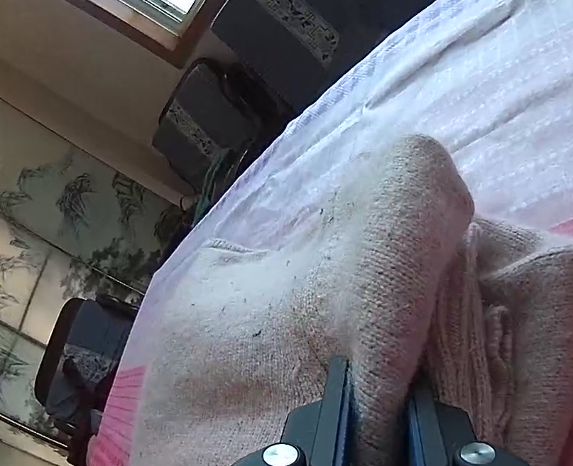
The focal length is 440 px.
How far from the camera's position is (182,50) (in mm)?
1673

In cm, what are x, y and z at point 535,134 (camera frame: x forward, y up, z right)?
(16.4, 4.4, 10.5)

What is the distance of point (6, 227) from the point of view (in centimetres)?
192.7

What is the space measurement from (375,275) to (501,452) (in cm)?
5.4

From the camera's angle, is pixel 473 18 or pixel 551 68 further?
pixel 473 18

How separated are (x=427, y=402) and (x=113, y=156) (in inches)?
92.63

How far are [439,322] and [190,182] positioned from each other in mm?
1956

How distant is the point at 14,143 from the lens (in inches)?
76.75

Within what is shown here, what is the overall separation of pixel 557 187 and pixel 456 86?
0.125 metres

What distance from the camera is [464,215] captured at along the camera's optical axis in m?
0.123

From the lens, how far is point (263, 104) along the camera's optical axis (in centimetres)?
158.9

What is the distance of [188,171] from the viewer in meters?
1.937

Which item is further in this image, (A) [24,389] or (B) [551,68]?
(A) [24,389]

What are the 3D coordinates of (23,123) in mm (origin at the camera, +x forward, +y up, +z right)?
(1977, 579, -1424)

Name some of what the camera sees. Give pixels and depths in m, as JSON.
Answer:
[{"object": "sweater", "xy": [377, 286], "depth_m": 0.107}]

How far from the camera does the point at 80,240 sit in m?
2.086

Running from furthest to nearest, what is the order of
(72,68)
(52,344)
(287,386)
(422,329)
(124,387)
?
1. (72,68)
2. (52,344)
3. (124,387)
4. (287,386)
5. (422,329)

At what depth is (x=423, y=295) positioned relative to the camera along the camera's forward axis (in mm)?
105
